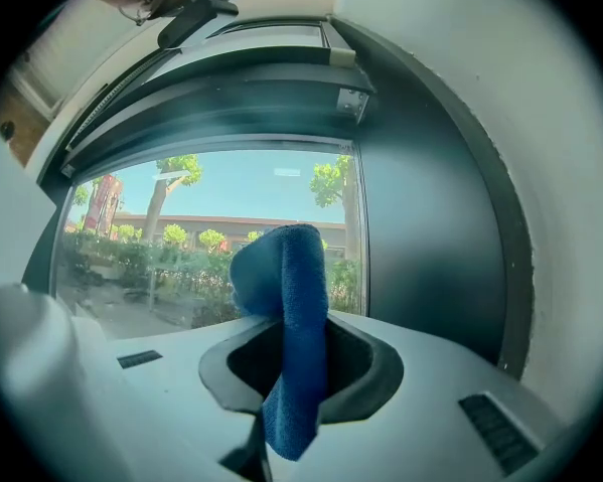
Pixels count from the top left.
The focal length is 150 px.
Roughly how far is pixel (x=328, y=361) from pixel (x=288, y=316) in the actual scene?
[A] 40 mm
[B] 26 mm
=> [A]
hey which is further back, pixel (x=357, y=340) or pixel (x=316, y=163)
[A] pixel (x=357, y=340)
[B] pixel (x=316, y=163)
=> [B]
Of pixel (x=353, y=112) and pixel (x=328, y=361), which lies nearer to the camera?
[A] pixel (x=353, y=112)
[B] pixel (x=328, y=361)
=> [B]
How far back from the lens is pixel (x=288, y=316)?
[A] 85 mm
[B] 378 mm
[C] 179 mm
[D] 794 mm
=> [A]
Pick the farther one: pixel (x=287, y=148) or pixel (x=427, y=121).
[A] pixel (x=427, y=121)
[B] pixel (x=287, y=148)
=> [B]
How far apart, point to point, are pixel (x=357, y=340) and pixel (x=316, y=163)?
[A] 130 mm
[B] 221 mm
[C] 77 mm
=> [B]
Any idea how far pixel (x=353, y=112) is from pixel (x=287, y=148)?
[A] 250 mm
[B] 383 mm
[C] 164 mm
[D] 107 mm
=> [D]
